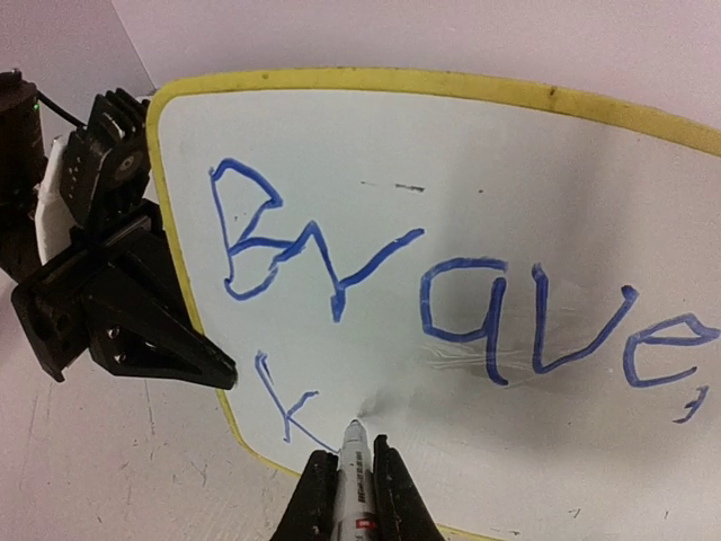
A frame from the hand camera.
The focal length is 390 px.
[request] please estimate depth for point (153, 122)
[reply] 11.4 cm.
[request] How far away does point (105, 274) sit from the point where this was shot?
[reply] The camera is 15.2 cm from point (105, 274).
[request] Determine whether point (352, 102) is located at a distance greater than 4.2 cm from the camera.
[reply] yes
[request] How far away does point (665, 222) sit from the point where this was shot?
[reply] Close to 6.7 cm.
